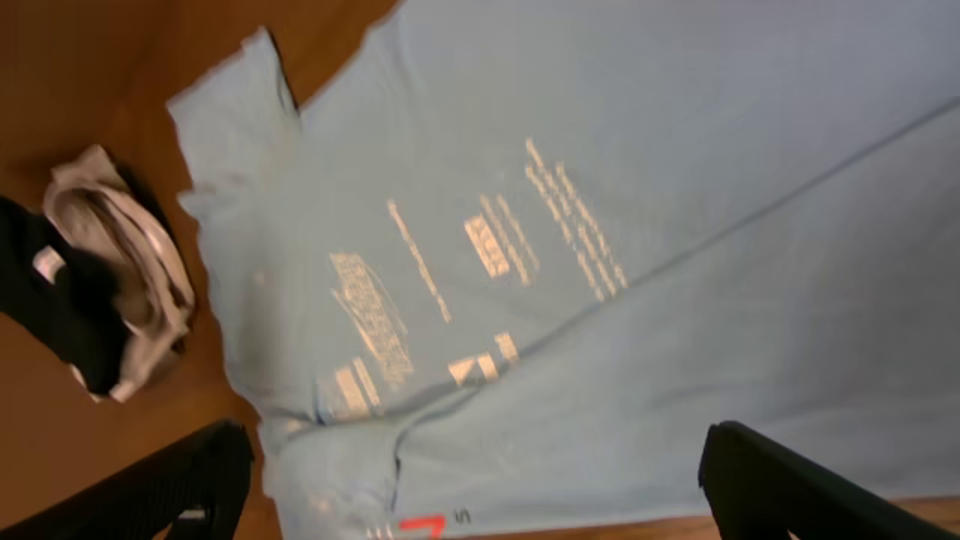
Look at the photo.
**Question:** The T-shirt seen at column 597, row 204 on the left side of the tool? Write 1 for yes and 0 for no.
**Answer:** 0

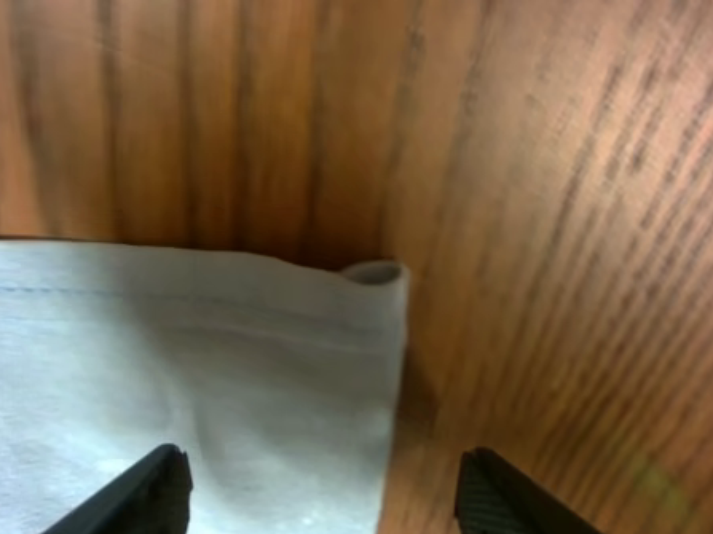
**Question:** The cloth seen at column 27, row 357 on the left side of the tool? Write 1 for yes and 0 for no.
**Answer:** 1

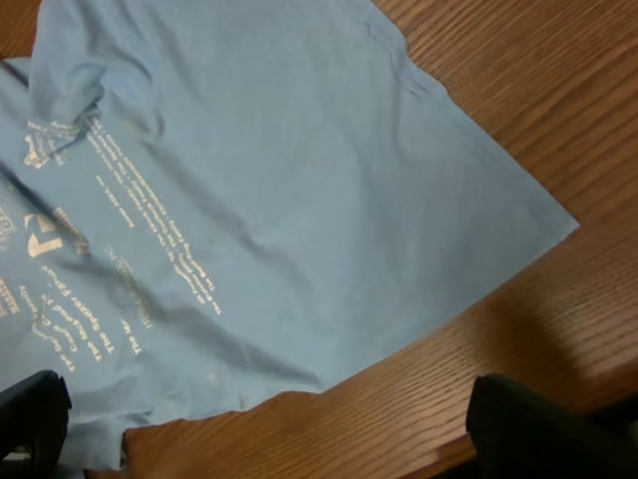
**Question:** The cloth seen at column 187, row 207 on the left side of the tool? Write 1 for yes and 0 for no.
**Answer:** 1

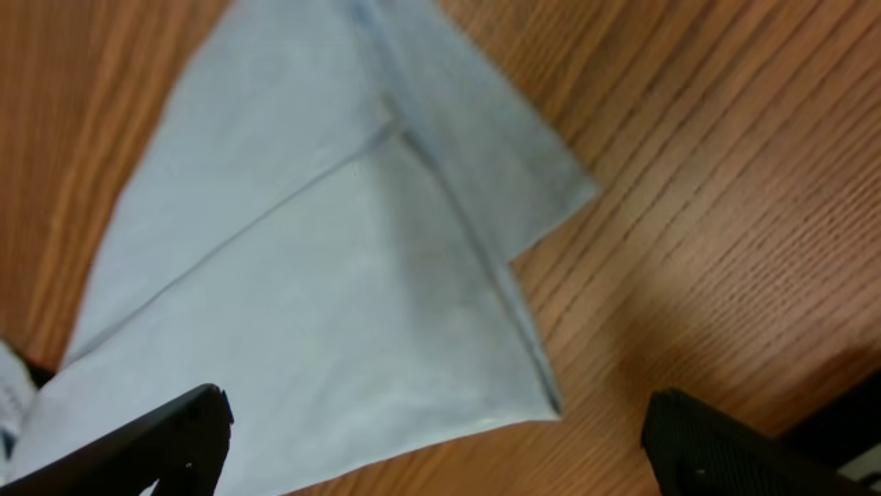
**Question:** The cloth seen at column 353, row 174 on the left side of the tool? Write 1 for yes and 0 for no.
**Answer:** 1

